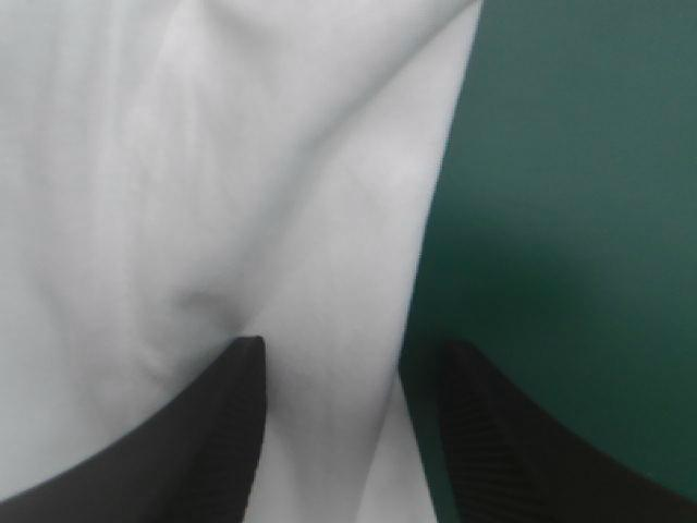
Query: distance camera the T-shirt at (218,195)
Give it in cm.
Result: 12.1 centimetres
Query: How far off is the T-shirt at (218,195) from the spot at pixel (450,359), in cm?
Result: 6.1 centimetres
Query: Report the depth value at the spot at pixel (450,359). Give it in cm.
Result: 11.0 centimetres
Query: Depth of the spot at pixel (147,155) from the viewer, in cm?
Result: 11.9 centimetres
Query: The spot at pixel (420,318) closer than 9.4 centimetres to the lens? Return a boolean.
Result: false
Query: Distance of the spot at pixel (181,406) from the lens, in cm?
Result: 8.8 centimetres
